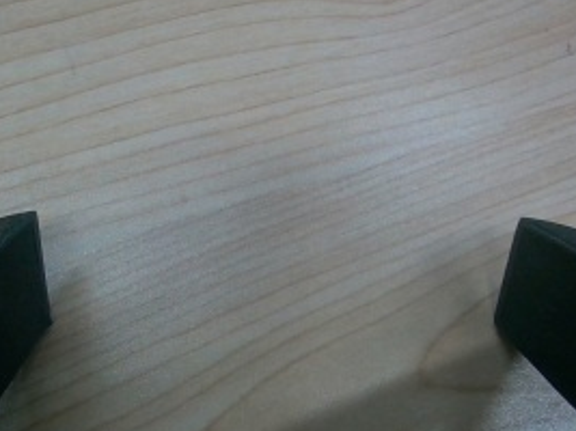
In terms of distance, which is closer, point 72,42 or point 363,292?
point 363,292

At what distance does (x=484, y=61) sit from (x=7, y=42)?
5.12 inches

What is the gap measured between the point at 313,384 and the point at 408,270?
0.106 feet

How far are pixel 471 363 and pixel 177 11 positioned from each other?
11.5 centimetres

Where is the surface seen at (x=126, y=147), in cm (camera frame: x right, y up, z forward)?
(-3.9, 1.7, 11.0)

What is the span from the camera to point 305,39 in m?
0.13

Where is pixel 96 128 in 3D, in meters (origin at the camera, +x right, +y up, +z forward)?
(-0.048, 0.022, 0.111)

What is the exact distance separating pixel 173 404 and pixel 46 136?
7.1 cm

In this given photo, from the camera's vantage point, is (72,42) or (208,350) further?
(72,42)

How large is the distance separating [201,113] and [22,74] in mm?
49

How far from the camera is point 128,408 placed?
8.6 centimetres

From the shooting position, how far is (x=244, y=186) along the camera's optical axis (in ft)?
0.36

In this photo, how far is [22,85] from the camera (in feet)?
0.38

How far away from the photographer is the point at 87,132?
0.11 metres

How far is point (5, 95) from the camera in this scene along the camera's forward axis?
11.3 cm

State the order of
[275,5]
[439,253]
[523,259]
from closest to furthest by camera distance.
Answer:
[523,259] < [439,253] < [275,5]

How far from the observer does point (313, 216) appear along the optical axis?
108mm

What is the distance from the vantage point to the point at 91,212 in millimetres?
102

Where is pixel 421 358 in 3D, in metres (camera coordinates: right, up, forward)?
(0.026, -0.029, 0.097)

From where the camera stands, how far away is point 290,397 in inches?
3.58

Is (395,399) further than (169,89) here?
No

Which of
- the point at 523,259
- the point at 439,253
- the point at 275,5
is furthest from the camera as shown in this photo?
the point at 275,5

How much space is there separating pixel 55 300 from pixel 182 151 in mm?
45
